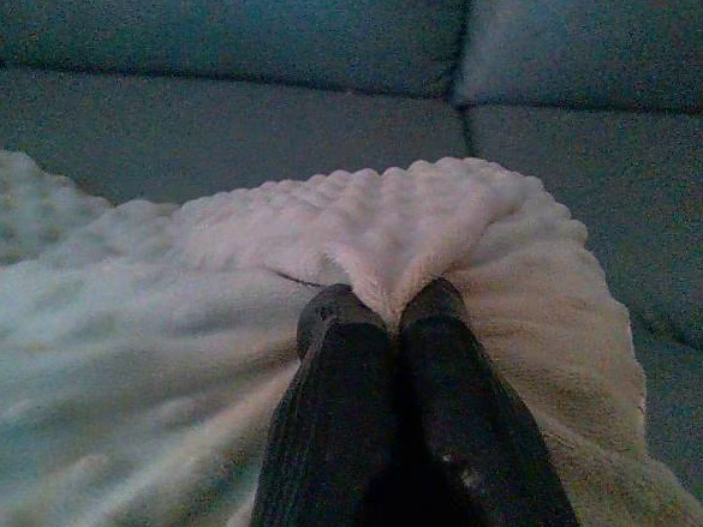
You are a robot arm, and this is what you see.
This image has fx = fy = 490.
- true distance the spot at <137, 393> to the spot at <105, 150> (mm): 365
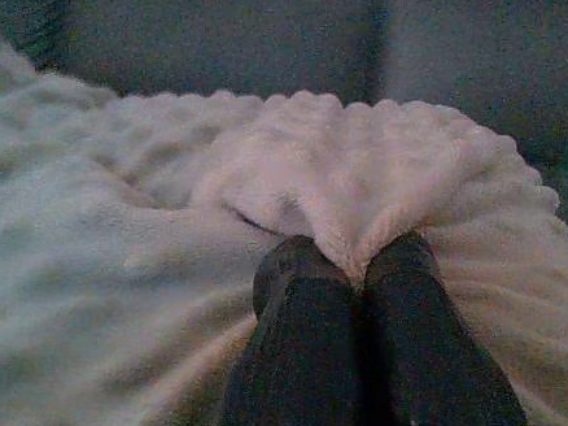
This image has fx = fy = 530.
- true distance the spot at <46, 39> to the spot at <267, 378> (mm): 939
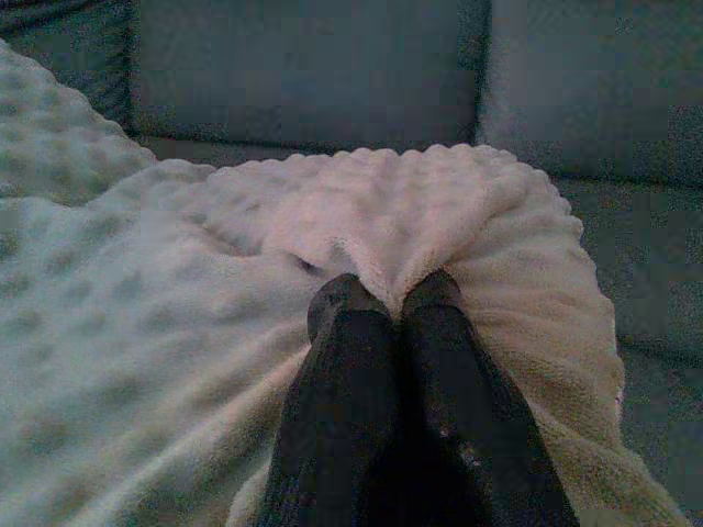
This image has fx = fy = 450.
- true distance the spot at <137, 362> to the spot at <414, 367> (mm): 66
